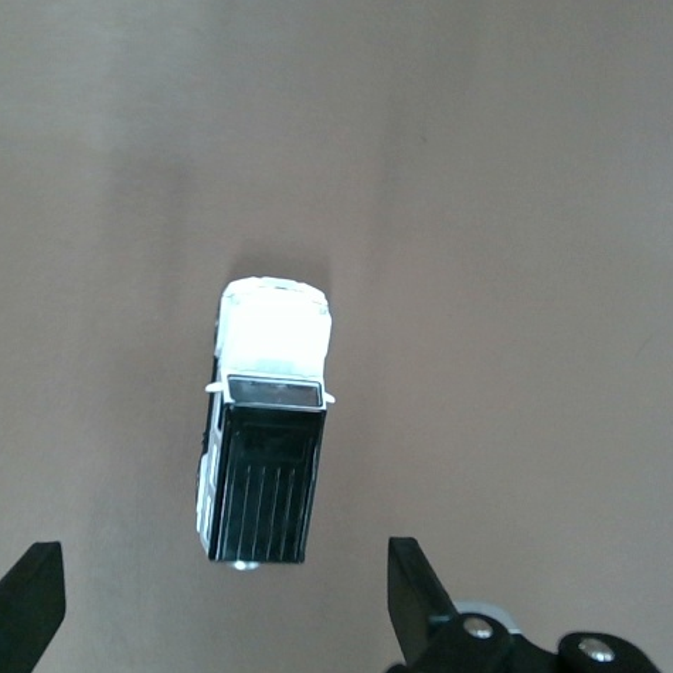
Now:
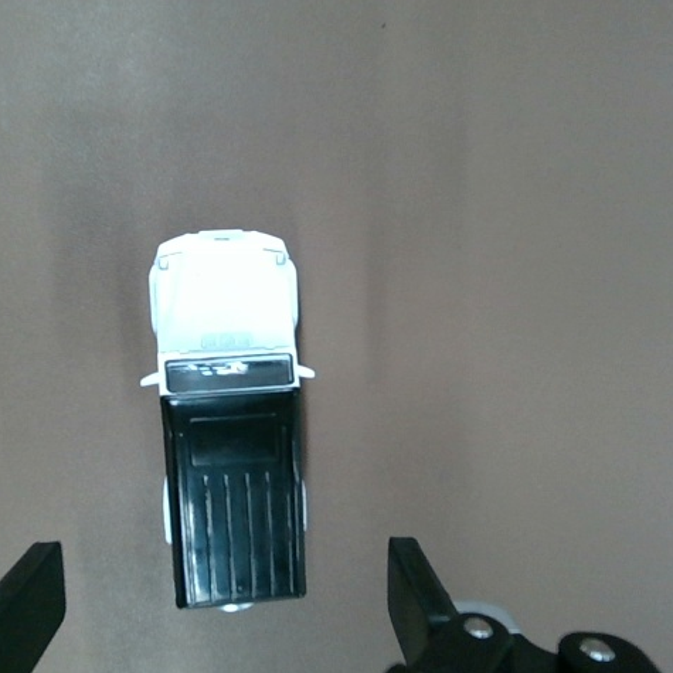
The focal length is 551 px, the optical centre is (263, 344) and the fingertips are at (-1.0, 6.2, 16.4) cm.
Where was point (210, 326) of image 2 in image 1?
[264, 353]
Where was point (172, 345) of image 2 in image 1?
[233, 363]
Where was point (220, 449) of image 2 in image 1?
[263, 448]
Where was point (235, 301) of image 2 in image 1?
[285, 337]
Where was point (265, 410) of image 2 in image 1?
[299, 423]
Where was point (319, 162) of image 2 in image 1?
[358, 235]
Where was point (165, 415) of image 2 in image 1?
[226, 417]
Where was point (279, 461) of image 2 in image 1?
[304, 462]
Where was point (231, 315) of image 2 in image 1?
[280, 347]
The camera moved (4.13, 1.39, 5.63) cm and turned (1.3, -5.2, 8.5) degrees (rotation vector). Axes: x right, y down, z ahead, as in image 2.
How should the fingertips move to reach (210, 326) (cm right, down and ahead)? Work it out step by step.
In image 1: (264, 353)
Lens distortion: small
With the camera's turn undone = (264, 353) rotated by (-1.3, 5.2, -8.5) degrees = (316, 362)
Disparity in x = 316 - 210 = 106 px
Pixels from centre = 316 - 263 = 53 px
Depth = (focal length * move right - pixels from centre * move ahead) / disparity = (551 * 4.13 - 53 * 5.63) / 106 = (2275.63 - 298.39) / 106 = 1977.24 / 106 = 18.7 cm
Right of the camera = (x - centre x) * depth / focal length = (210 - 263) * 18.7 / 551 = -1.8 cm
Down from the camera = (y - centre y) * depth / focal length = (326 - 344) * 18.7 / 551 = -0.6 cm
From the fingertips = (right, down, depth) - fingertips = (-1.8, -0.6, 18.7) - (-1.0, 6.2, 16.4) = (-0.8, -6.8, 2.3) cm
Would closing now pinch that exact spot? no
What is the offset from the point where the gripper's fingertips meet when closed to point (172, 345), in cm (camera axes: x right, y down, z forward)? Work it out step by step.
In image 1: (233, 363)
Lens distortion: small
With the camera's turn undone = (233, 363) rotated by (-1.3, 5.2, -8.5) degrees = (287, 376)
Disparity in x = 287 - 172 = 115 px
Pixels from centre = 287 - 263 = 24 px
Depth = (focal length * move right - pixels from centre * move ahead) / disparity = (551 * 4.13 - 24 * 5.63) / 115 = (2275.63 - 135.12) / 115 = 2140.51 / 115 = 18.6 cm
Right of the camera = (x - centre x) * depth / focal length = (172 - 263) * 18.6 / 551 = -3.1 cm
Down from the camera = (y - centre y) * depth / focal length = (345 - 344) * 18.6 / 551 = 0.0 cm
From the fingertips = (right, down, depth) - fingertips = (-3.1, 0.0, 18.6) - (-1.0, 6.2, 16.4) = (-2.1, -6.2, 2.2) cm
Would closing now pinch that exact spot? no
